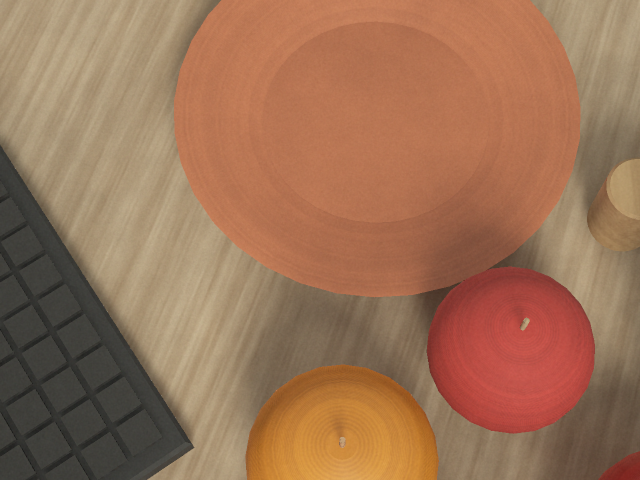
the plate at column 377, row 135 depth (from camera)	555 millimeters
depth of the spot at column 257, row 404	506 millimeters
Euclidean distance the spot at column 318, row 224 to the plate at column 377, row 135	61 millimeters
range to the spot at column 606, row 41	579 millimeters
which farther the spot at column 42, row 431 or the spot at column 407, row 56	the spot at column 407, row 56
